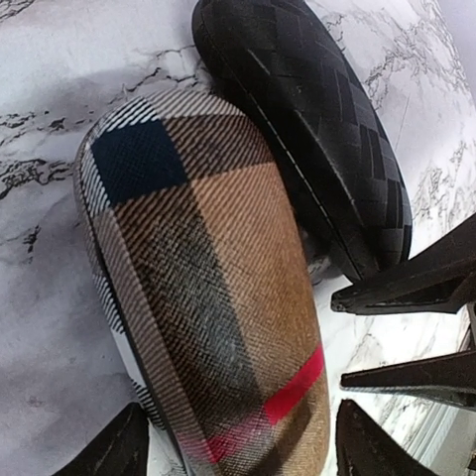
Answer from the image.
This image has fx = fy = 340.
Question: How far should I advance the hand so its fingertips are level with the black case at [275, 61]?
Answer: 5.2cm.

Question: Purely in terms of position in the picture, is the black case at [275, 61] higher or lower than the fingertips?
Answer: Higher.

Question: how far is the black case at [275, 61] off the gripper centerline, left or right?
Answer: Right: 1.1cm.

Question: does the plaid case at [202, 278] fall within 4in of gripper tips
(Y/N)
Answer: Y.

